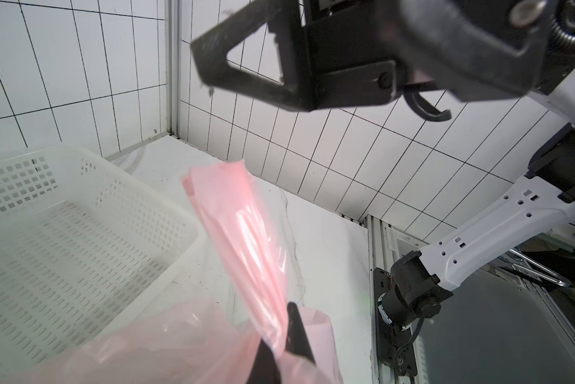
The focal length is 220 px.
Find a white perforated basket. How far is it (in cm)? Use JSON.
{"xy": [63, 234], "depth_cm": 38.2}
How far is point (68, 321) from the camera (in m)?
0.30
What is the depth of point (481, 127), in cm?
51.1
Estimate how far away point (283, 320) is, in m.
0.08
